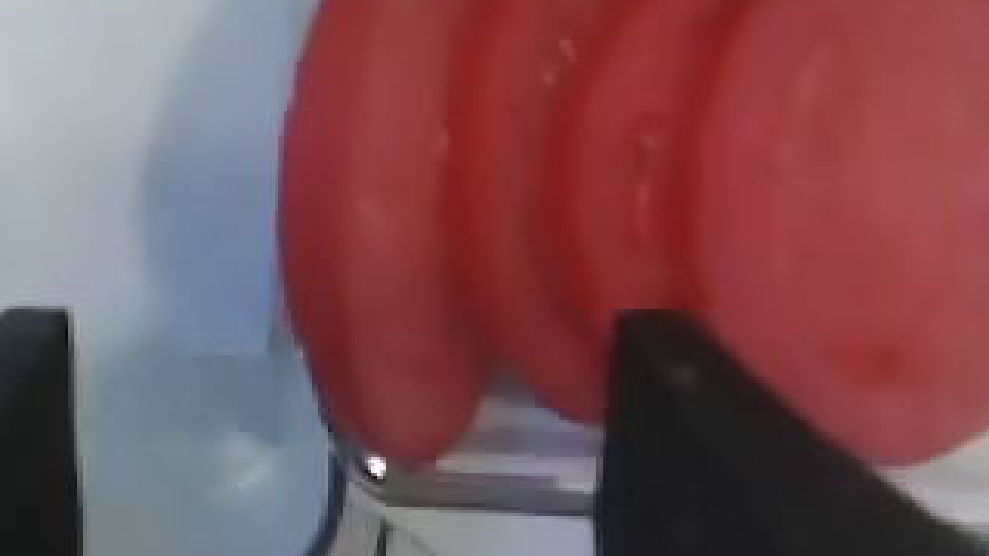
### Tell me the sideways distance I'd have to cover to line up with the red round slice at (545,7). Give it in cm.
right: 2.7 cm

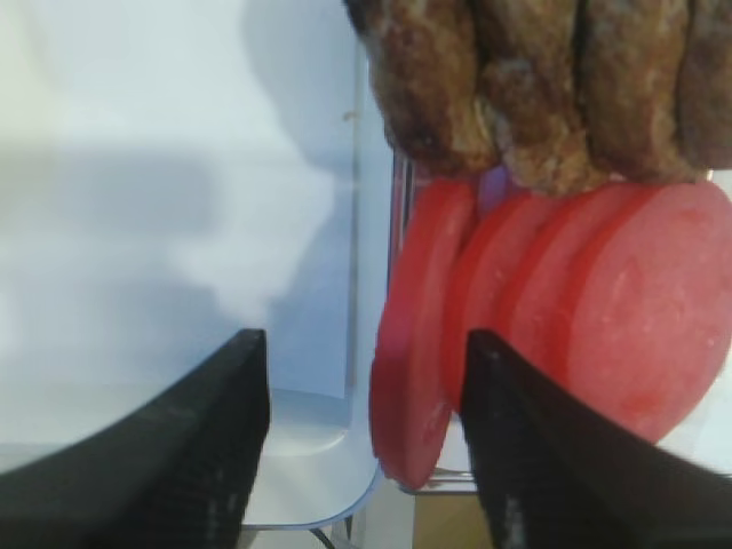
### Tell me the sideways distance I'd have to cover to line up with the red round slice at (486,265). Give it in cm.
right: 3.0 cm

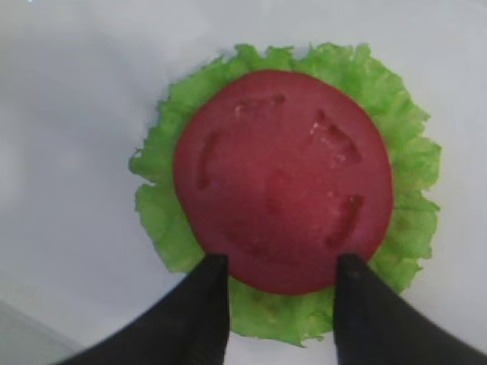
### Tell me the sideways distance I'd have to cover to line up with the lettuce. Give it in cm.
right: 0.4 cm

